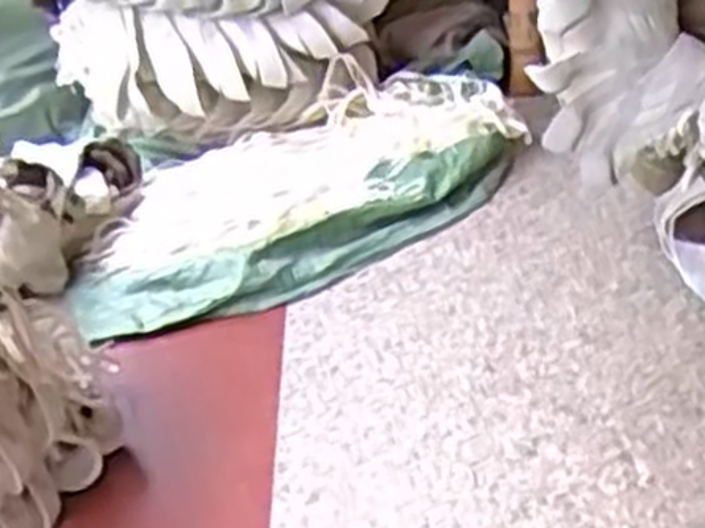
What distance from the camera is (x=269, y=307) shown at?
1470 millimetres

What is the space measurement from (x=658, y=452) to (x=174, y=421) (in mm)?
546

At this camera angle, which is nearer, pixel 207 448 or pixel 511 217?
pixel 207 448

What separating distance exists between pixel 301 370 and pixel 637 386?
1.266ft

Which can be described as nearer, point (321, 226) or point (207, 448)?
point (207, 448)

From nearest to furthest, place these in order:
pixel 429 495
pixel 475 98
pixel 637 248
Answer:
1. pixel 429 495
2. pixel 637 248
3. pixel 475 98

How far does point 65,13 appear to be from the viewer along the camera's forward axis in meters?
1.738

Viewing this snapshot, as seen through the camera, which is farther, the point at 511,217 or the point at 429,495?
the point at 511,217

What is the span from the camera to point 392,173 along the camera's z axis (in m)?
1.598

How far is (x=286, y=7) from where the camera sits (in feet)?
5.279

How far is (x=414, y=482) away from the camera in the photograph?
1.211 metres

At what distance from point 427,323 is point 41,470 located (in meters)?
0.462

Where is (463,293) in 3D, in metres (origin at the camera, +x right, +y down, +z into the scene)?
(0.140, 0.037, 1.445)

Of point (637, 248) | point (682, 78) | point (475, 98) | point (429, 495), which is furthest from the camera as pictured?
point (475, 98)

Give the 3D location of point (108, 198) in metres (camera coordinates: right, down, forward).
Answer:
(-0.341, -0.093, 1.667)

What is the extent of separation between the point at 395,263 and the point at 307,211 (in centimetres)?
16.5

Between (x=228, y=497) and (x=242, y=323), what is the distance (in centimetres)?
26.0

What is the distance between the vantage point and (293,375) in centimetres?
133.5

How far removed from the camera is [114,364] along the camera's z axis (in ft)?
4.590

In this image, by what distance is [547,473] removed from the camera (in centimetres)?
118.6

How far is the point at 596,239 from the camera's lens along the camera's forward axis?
1.485 metres

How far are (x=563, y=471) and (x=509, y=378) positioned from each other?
0.155 m

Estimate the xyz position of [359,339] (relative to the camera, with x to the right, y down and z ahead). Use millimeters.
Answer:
(9, 89, 1383)
